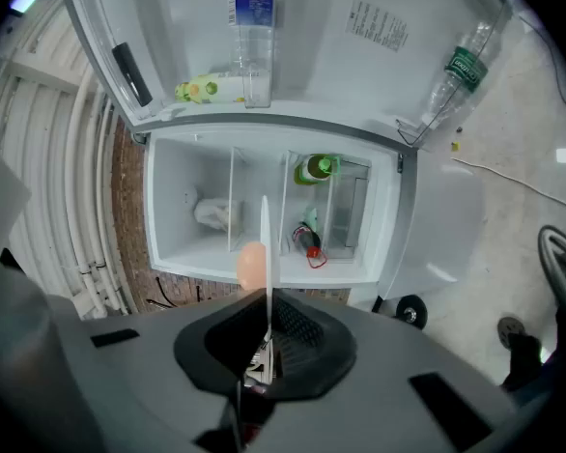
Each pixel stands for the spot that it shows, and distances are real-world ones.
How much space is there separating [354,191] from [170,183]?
67.6 centimetres

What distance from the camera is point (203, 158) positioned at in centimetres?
60.9

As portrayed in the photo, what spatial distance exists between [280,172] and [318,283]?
1.936 feet

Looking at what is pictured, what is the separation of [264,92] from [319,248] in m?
0.529

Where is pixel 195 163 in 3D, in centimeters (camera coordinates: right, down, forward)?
(-39.4, -28.4, 56.3)

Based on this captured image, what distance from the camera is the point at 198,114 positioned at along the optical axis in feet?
0.794

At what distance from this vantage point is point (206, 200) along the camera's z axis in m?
0.602

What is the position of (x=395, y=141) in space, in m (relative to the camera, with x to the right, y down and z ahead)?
(0.283, -0.208, 0.282)

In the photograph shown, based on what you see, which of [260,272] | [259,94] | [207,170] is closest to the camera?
[260,272]

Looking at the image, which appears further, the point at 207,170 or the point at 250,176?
the point at 250,176

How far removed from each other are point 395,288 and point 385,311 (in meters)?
0.947

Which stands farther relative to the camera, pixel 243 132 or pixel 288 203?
pixel 288 203

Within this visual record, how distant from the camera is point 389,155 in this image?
0.374 meters

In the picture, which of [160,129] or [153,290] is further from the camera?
[153,290]

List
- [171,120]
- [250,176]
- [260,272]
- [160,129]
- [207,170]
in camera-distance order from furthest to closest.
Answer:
[250,176] > [207,170] > [160,129] > [171,120] > [260,272]

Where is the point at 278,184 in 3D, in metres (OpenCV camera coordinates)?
(-0.023, -0.230, 0.788)

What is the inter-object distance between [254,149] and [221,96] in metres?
0.346

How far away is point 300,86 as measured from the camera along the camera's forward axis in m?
0.190

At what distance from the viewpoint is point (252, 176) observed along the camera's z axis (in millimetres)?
768

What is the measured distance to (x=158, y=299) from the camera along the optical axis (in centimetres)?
116.1

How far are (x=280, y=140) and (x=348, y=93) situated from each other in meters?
0.253

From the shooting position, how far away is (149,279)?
109.5 centimetres

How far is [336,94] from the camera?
0.632ft
